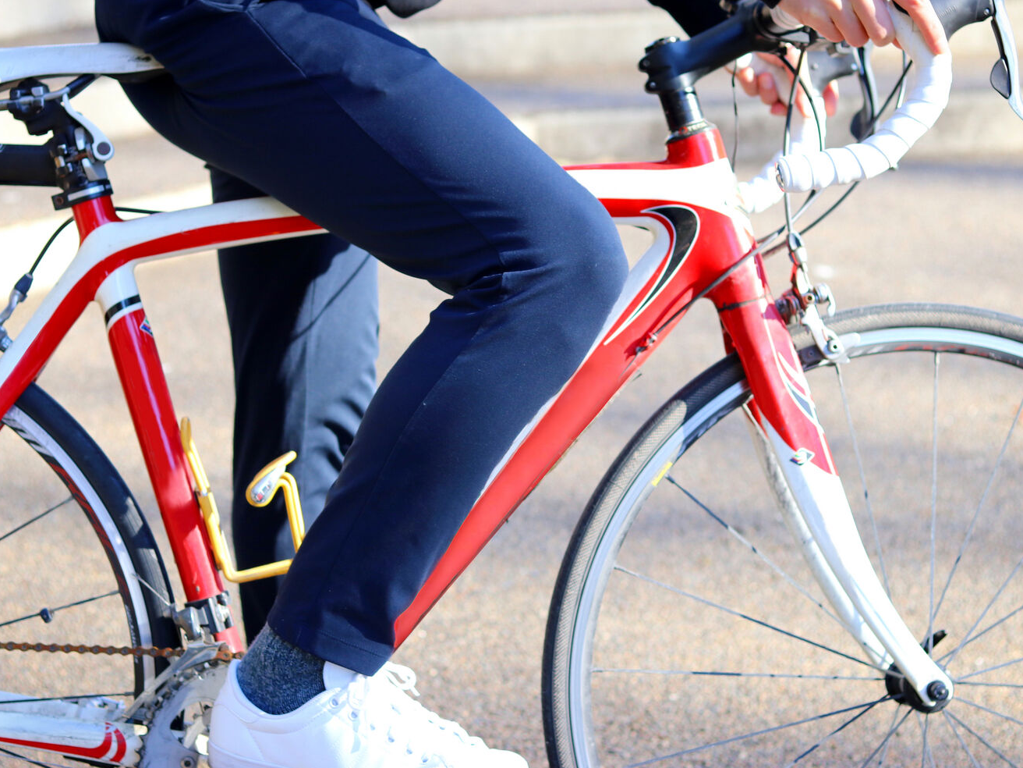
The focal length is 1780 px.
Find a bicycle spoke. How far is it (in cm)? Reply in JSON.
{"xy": [730, 673], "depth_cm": 160.7}
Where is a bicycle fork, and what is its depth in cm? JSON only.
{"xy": [815, 485], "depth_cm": 146.9}
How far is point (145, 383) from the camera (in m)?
1.483
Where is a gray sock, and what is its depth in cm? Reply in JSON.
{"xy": [279, 674], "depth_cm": 139.9}
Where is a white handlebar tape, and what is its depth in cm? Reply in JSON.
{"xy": [886, 133], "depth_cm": 133.3}
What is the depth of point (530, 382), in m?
1.360
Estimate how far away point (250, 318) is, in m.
1.626
